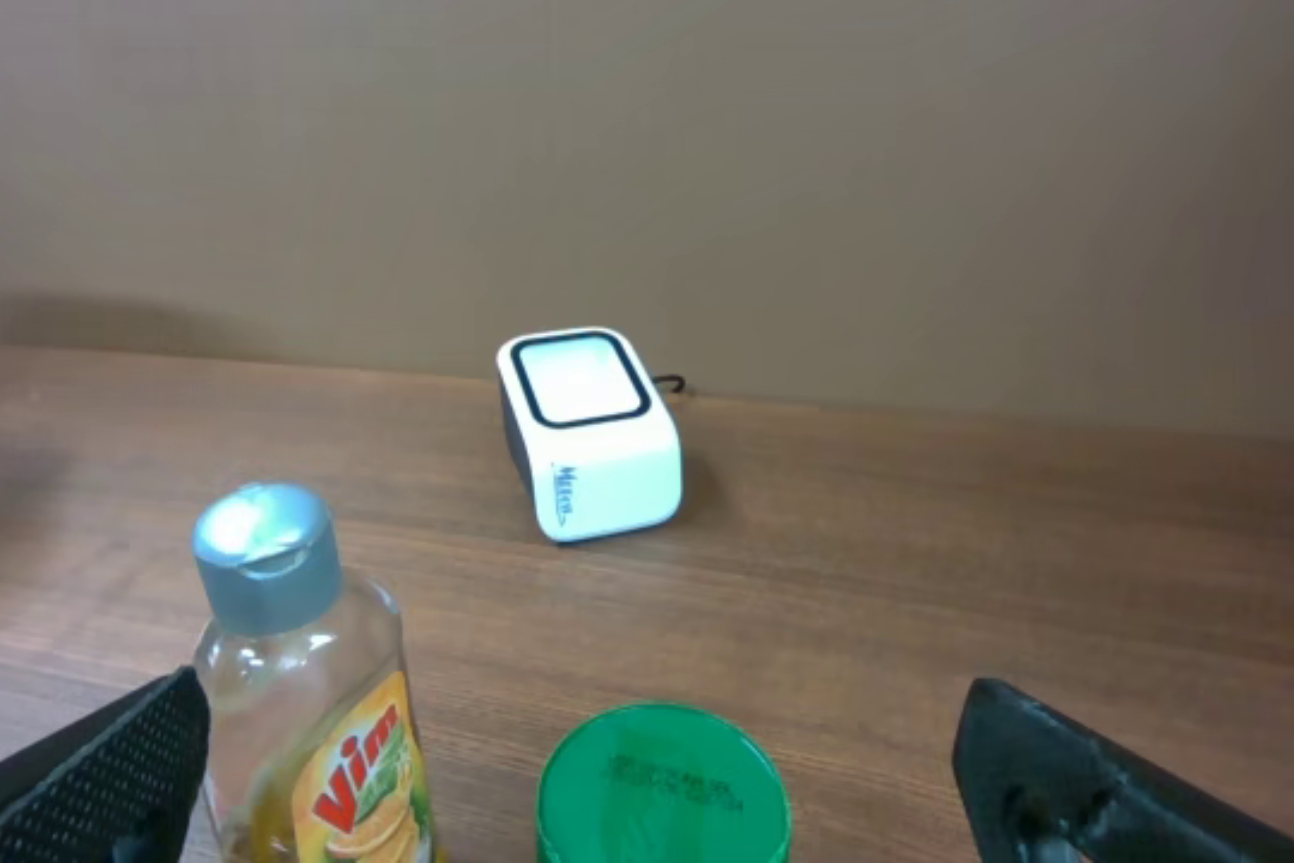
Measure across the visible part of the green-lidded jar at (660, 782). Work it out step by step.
True size ≈ 6.3 cm
Edge pixels: (542, 782), (782, 782)
Size in the image = 782 - 542 = 240 px
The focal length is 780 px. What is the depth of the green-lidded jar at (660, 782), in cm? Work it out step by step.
Depth = focal length × true size / size in the image = 780 × 6.3 / 240 = 20.5 cm
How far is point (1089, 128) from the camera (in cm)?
49.0
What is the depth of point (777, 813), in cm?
19.6
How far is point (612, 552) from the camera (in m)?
0.444
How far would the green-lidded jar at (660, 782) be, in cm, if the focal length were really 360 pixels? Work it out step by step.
Depth = focal length × true size / size in the image = 360 × 6.3 / 240 = 9.4 cm
